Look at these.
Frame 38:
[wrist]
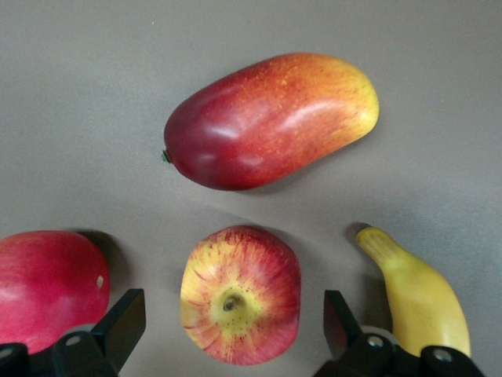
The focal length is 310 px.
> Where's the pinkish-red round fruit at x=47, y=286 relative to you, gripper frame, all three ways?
10.2 cm to the left / 1.1 cm up / 0.1 cm forward
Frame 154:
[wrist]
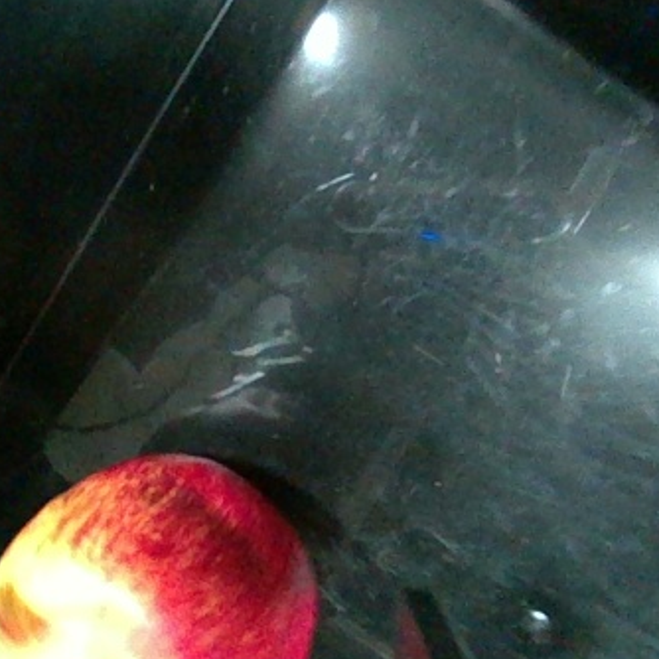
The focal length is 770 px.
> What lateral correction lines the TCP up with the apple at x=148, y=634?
0.5 cm to the left
